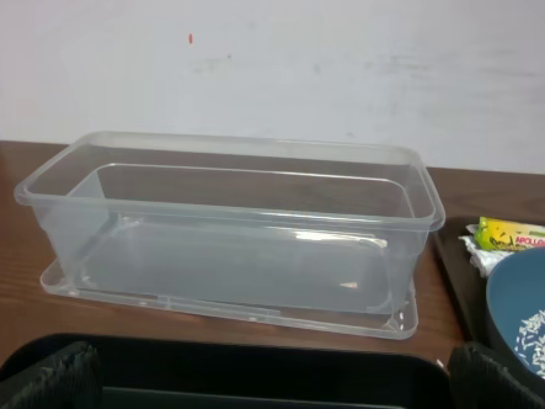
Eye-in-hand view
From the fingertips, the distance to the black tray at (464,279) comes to 323 millimetres.
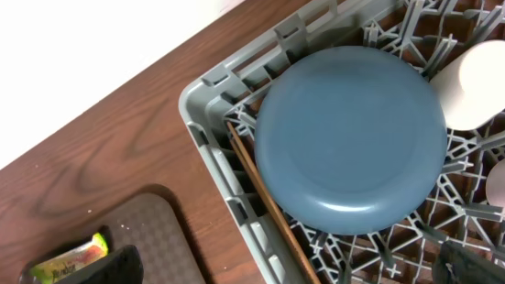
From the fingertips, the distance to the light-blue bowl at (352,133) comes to 197 millimetres.
